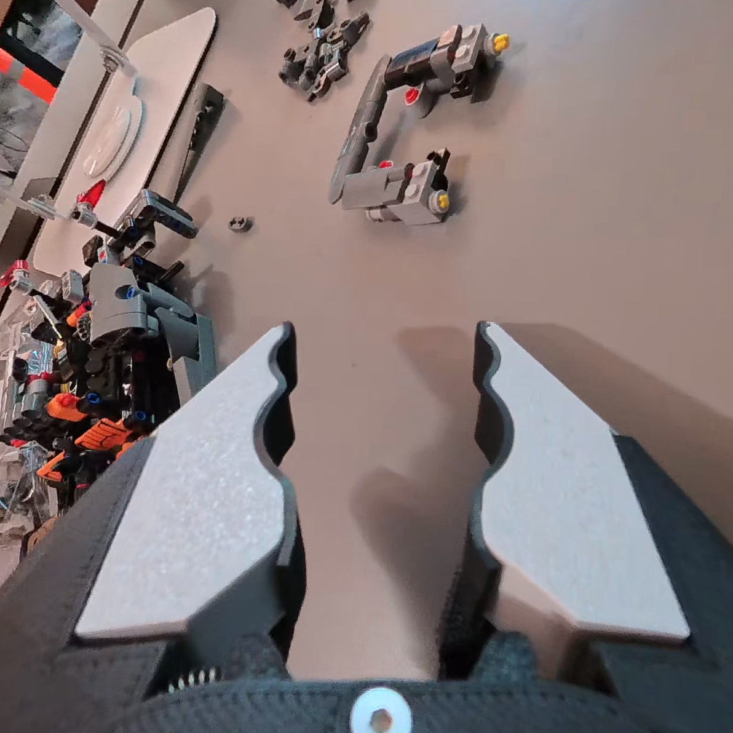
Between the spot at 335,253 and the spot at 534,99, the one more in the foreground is the spot at 534,99.
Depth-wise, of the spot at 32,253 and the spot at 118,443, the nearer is the spot at 118,443.
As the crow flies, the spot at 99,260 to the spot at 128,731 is 282 mm.
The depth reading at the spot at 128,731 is 48 mm.
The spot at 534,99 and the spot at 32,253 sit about 490 mm from each other.
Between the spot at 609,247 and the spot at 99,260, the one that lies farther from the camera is the spot at 99,260.
